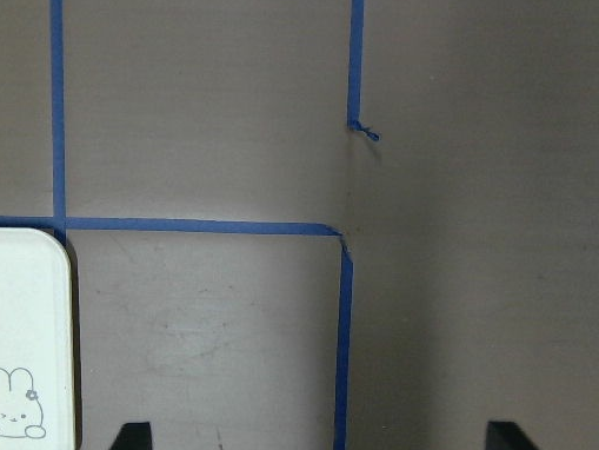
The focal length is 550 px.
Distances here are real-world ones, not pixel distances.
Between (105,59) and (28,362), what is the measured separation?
0.26 metres

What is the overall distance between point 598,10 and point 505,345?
280 mm

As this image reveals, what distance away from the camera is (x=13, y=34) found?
0.44 metres

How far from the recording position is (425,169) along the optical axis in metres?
0.45

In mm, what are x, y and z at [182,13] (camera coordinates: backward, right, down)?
(-437, -93, -169)

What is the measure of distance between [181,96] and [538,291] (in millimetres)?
336

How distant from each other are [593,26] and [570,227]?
0.16 m

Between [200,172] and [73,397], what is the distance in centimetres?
22.1

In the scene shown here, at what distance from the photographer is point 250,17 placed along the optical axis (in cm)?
43.8

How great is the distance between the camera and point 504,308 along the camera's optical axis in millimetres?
462

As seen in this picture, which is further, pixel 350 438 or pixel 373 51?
pixel 350 438

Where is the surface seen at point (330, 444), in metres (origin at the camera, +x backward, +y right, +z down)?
(-0.471, 0.026, 0.191)

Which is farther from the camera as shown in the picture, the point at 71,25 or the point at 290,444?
the point at 290,444

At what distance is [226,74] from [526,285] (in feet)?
0.99

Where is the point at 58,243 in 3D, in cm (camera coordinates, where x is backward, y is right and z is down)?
(-44.5, -19.9, 1.5)

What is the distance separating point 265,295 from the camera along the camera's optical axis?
459mm

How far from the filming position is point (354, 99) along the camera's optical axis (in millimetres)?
445

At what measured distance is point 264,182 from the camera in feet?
1.48

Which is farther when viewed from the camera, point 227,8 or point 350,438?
point 350,438

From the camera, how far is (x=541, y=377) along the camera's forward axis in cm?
46.8

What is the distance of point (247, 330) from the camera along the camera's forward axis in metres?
0.46
